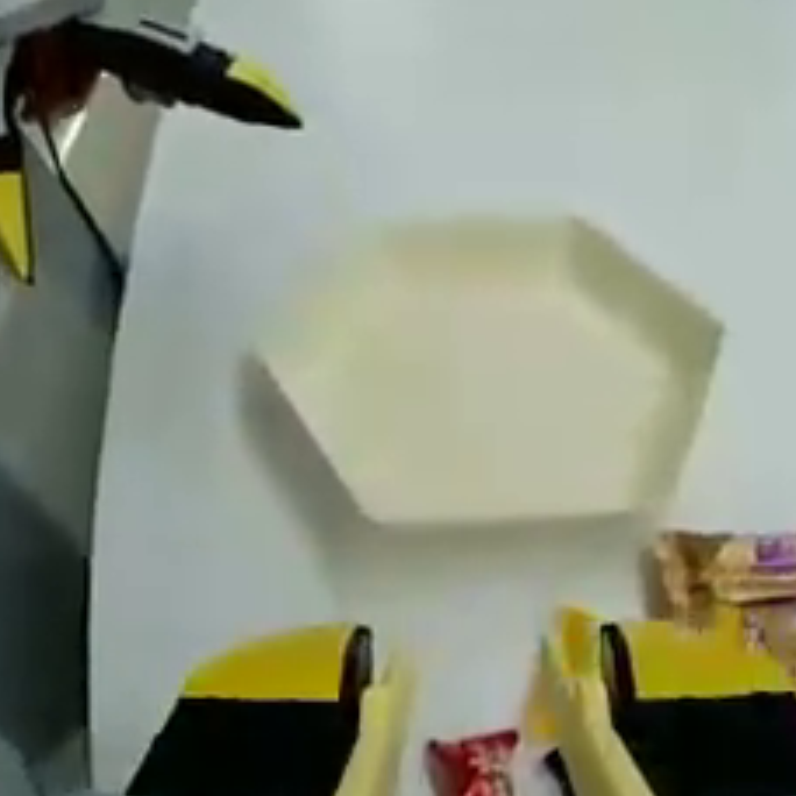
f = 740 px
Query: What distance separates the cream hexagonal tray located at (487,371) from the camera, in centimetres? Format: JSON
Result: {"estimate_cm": 36}
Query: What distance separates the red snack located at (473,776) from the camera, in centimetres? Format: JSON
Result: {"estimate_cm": 21}
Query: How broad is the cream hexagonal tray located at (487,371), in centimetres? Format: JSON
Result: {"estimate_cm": 21}
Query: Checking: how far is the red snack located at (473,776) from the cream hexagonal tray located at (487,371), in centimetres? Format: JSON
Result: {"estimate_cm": 20}
